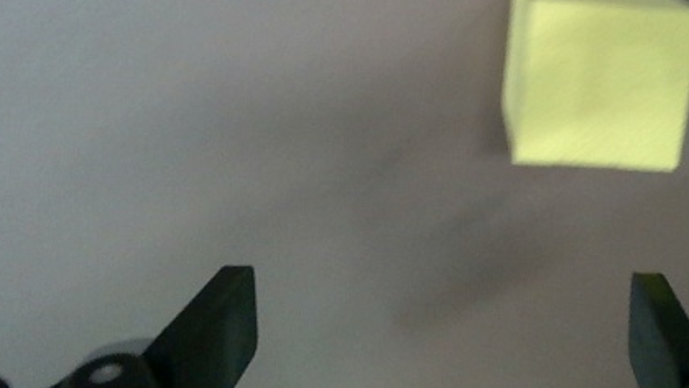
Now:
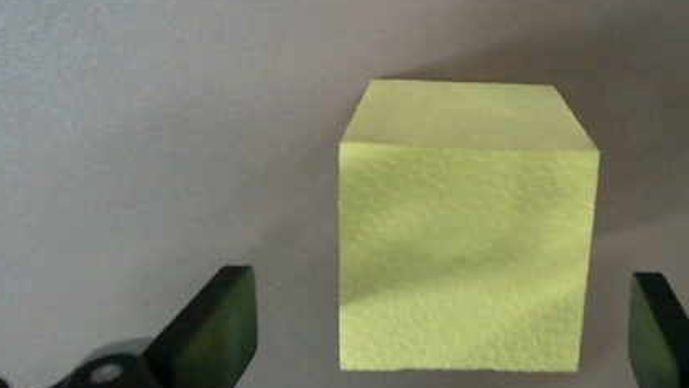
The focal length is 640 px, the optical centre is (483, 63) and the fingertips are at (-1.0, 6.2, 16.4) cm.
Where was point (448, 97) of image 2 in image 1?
out of view
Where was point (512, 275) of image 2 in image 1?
[632, 107]
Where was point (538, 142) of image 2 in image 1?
[661, 5]
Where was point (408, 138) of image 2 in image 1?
out of view
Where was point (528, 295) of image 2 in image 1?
[642, 123]
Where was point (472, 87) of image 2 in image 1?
out of view
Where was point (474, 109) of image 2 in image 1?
out of view
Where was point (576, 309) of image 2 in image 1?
[676, 133]
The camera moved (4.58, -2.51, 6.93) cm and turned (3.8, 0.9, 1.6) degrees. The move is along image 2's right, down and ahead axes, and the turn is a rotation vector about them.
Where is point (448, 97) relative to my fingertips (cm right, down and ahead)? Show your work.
Same point in image 1: out of view, so can't triangulate
Depth by eye ≈ 18.3 cm
Right of the camera = (x − centre x) × depth / focal length = (448 − 483) × 18.3 / 640 = -1.0 cm
Down from the camera = (y − centre y) × depth / focal length = (97 − 63) × 18.3 / 640 = 1.0 cm
From the fingertips = (right, down, depth) − fingertips = (-1.0, 1.0, 18.3) − (-1.0, 6.2, 16.4) = (0.0, -5.2, 1.9) cm
Between the fingers? no
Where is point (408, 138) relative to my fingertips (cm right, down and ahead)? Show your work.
Same point in image 1: out of view, so can't triangulate
Depth by eye ≈ 14.5 cm
Right of the camera = (x − centre x) × depth / focal length = (408 − 483) × 14.5 / 640 = -1.7 cm
Down from the camera = (y − centre y) × depth / focal length = (138 − 63) × 14.5 / 640 = 1.7 cm
From the fingertips = (right, down, depth) − fingertips = (-1.7, 1.7, 14.5) − (-1.0, 6.2, 16.4) = (-0.7, -4.5, -1.9) cm
Between the fingers? no
